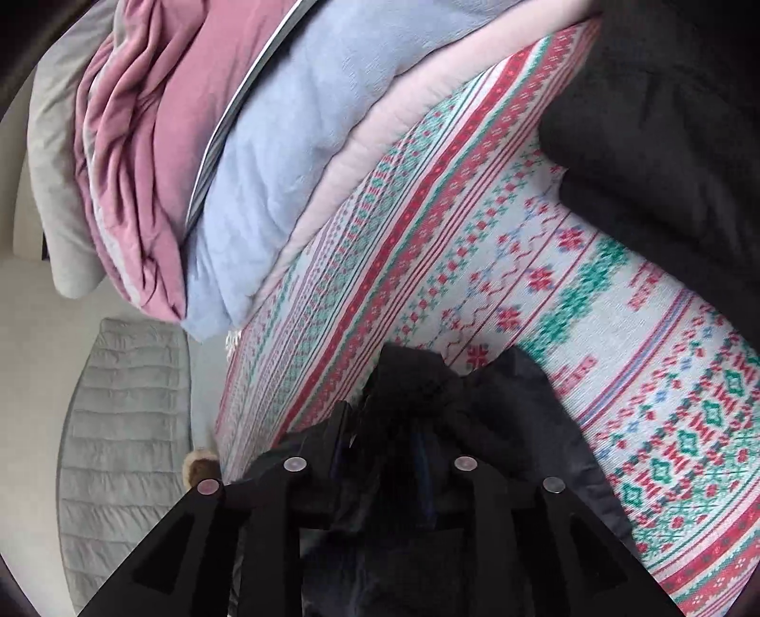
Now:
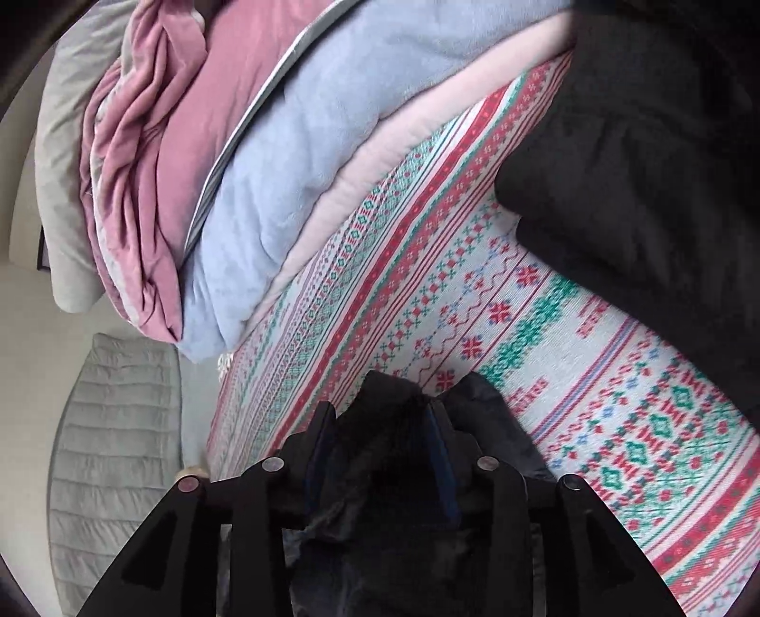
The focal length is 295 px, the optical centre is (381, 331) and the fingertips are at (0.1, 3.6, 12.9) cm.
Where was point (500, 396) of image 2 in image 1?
[543, 375]
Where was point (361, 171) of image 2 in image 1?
[376, 131]
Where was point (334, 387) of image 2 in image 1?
[349, 364]
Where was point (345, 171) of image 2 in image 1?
[358, 131]
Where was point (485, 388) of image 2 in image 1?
[527, 365]
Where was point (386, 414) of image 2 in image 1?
[406, 396]
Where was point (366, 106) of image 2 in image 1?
[381, 60]
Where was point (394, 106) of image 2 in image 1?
[411, 61]
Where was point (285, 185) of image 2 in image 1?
[292, 143]
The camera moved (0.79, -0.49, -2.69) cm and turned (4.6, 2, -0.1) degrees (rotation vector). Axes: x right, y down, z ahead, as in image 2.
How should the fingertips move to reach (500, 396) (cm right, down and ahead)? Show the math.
In image 1: (543, 375)
Lens distortion: too large to triangulate
Depth by eye ≈ 15.1 cm
Right of the camera ≈ 6.6 cm
Down from the camera ≈ 3.6 cm
Offset = (right, down, depth) − fingertips = (6.6, 3.6, 15.1) − (0.1, 3.6, 12.9) = (6.5, 0.0, 2.2) cm
Between the fingers? no
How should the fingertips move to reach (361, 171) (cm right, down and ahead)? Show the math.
In image 1: (376, 131)
Lens distortion: too large to triangulate
Depth by eye ≈ 27.8 cm
Right of the camera ≈ -2.1 cm
Down from the camera ≈ -17.0 cm
Offset = (right, down, depth) − fingertips = (-2.1, -17.0, 27.8) − (0.1, 3.6, 12.9) = (-2.2, -20.6, 14.9) cm
Between the fingers? no
